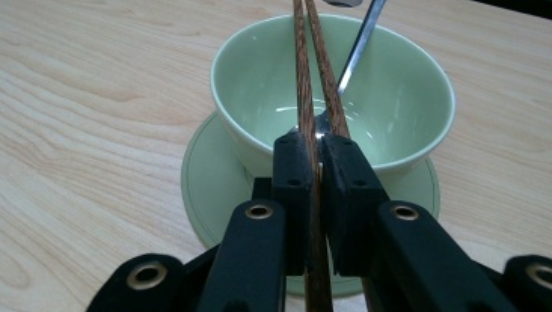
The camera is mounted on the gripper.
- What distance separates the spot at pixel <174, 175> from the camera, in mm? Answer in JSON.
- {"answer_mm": 205}
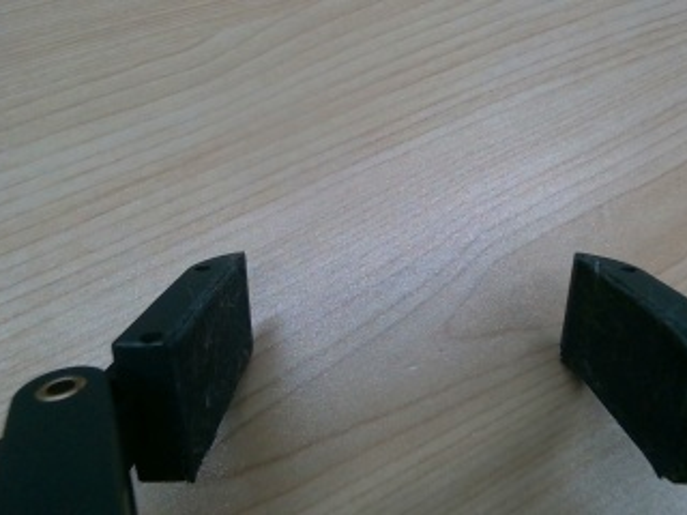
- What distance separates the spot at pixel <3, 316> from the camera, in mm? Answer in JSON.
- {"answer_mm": 113}
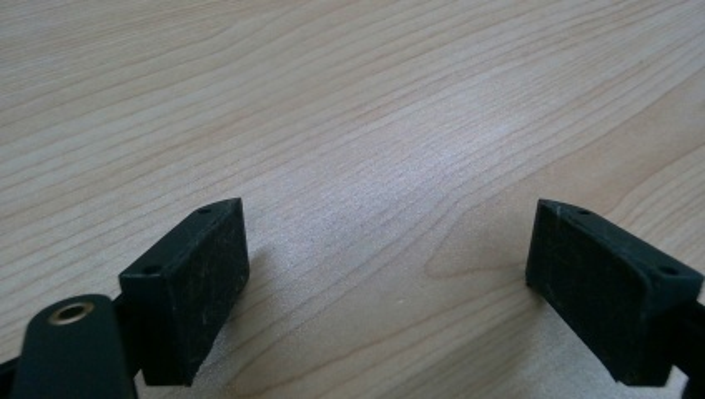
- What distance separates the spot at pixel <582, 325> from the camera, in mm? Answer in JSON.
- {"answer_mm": 73}
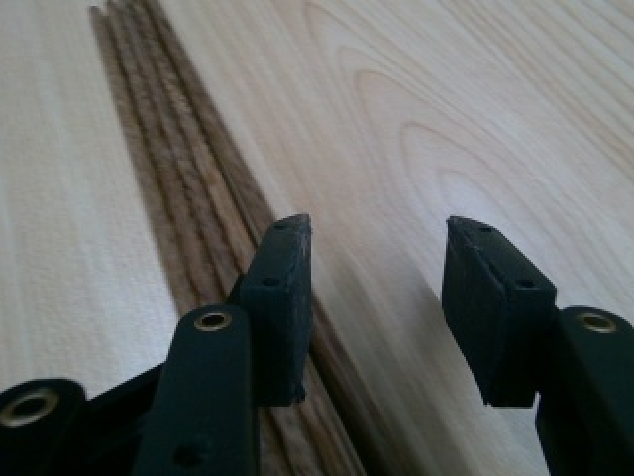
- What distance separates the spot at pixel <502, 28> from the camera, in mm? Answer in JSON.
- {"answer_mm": 158}
